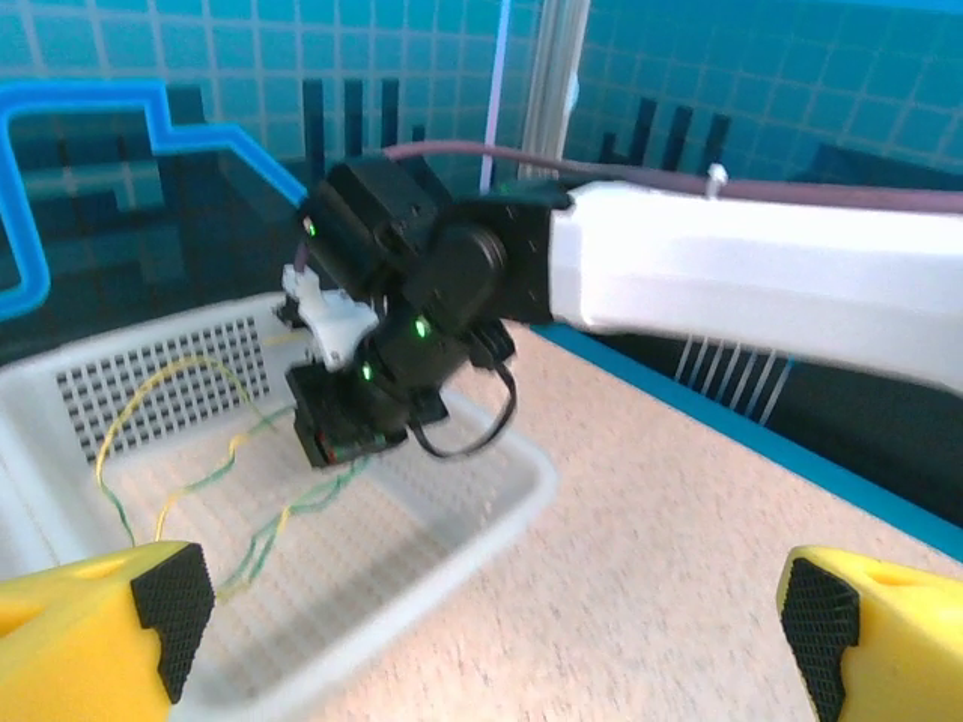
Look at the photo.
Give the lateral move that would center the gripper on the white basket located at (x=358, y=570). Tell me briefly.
Approximately 0.095 meters left.
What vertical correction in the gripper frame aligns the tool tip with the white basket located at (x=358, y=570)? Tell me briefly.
Go 0.257 meters down.
